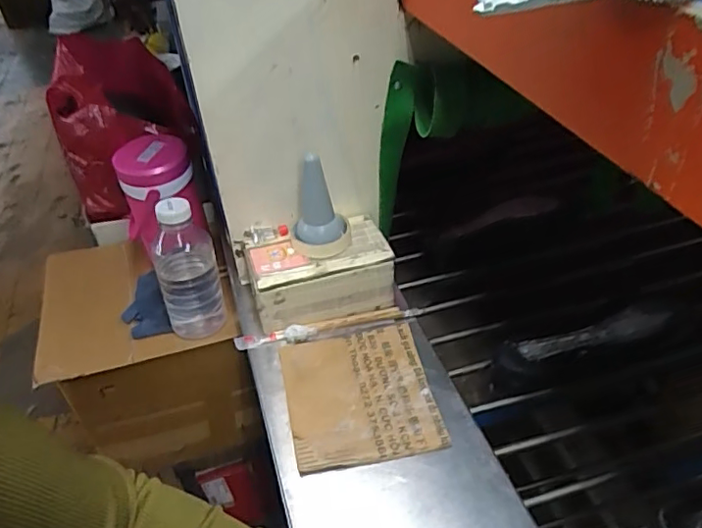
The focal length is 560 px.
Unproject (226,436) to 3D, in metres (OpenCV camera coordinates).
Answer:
(-0.241, 0.334, 1.068)

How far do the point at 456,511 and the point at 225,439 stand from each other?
24.07 inches

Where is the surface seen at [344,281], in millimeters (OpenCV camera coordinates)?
(-9, 24, 773)

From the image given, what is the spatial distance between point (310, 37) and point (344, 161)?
183 millimetres

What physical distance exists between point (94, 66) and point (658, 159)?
1.111 m

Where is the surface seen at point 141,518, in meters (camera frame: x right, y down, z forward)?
(-0.121, 0.148, 0.315)

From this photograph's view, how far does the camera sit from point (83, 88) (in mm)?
1020

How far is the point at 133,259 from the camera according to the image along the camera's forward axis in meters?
1.019

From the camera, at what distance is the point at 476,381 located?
35.76 inches

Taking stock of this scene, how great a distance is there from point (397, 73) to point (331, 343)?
367 millimetres

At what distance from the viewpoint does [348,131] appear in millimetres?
774

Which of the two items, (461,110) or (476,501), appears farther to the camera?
(461,110)

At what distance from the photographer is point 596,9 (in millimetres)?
671

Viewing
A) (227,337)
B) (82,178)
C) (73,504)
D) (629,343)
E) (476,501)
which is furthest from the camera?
(82,178)

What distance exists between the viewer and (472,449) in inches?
25.02

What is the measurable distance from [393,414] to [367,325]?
0.159m

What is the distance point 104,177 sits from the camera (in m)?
1.057

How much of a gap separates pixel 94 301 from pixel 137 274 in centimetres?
9.4

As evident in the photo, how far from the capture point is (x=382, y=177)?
0.866m

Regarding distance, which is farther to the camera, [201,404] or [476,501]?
[201,404]

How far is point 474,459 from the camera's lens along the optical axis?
627 millimetres

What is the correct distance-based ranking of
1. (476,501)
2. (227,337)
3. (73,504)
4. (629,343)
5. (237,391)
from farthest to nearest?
(237,391) → (227,337) → (629,343) → (476,501) → (73,504)

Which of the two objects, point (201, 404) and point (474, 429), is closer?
point (474, 429)
